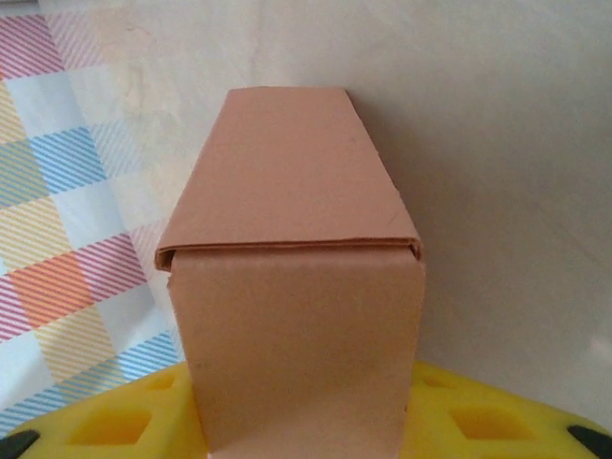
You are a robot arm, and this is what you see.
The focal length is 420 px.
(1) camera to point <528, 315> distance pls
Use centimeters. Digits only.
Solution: 12.3
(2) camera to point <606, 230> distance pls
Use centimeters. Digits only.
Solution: 9.8
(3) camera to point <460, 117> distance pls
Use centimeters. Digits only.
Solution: 11.7
